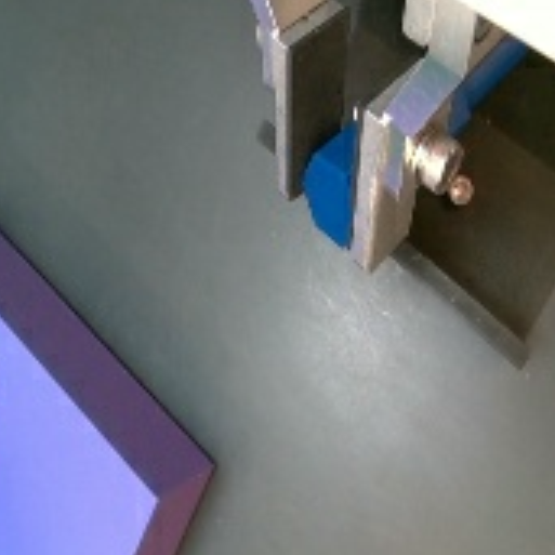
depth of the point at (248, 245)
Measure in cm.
26.2 centimeters.

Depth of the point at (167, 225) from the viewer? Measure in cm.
28.0 centimeters.

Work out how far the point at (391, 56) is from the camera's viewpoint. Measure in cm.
23.1 centimeters.

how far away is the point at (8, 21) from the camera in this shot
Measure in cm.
32.7 centimeters.

